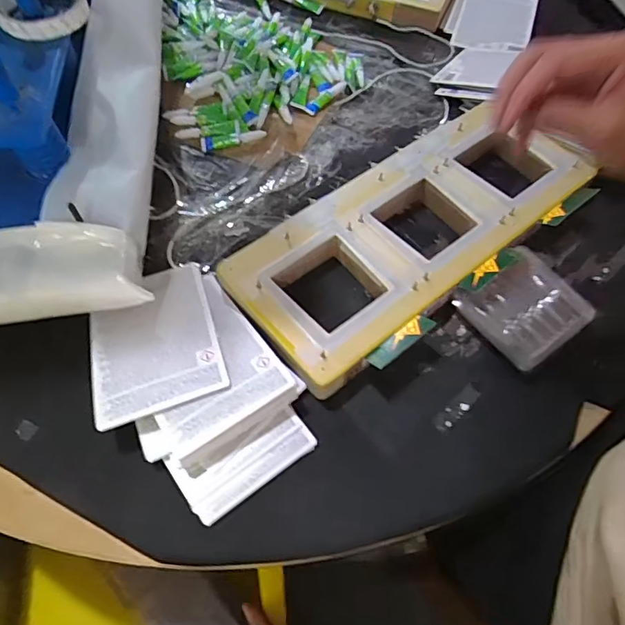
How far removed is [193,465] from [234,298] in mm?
162

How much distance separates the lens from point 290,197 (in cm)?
59.0

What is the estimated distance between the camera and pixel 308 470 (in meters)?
0.429

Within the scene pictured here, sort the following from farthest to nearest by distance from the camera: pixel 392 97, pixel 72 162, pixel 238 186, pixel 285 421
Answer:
pixel 392 97
pixel 238 186
pixel 72 162
pixel 285 421

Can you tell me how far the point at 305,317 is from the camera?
1.524ft

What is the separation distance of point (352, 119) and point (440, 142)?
0.445 ft

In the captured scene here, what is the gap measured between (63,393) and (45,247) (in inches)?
5.30

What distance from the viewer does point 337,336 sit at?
452 millimetres

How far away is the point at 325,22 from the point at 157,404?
0.653 meters

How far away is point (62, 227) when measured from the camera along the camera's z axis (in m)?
0.429

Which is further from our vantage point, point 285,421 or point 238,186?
point 238,186

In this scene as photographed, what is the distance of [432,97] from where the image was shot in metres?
0.682

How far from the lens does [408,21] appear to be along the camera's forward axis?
75.7 centimetres

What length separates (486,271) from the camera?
0.493 meters

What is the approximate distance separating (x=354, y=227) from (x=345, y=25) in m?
0.433

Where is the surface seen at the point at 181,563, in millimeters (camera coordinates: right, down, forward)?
(-106, 202, 395)

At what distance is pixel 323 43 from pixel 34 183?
0.469 m

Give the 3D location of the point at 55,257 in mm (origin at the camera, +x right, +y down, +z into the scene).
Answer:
(-229, -49, 437)

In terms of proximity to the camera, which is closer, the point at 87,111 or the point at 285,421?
the point at 285,421

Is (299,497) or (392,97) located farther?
(392,97)

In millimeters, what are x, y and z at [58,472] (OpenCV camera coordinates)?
(-218, 138, 420)

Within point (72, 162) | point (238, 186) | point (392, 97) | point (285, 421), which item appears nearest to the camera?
point (285, 421)

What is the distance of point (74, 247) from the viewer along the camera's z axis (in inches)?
17.20
